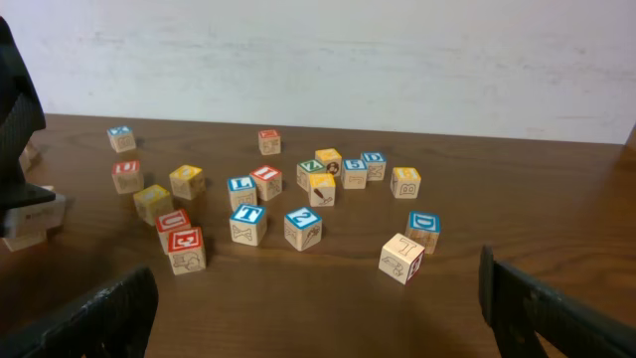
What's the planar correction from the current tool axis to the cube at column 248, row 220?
left by 6.9 centimetres; down by 10.7 centimetres
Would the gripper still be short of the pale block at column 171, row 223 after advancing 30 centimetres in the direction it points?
no
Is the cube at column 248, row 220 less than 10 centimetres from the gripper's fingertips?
no
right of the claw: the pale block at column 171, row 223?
no
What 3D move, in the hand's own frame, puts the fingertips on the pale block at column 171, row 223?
left by 14.6 centimetres; down by 10.5 centimetres; forward by 20.3 centimetres
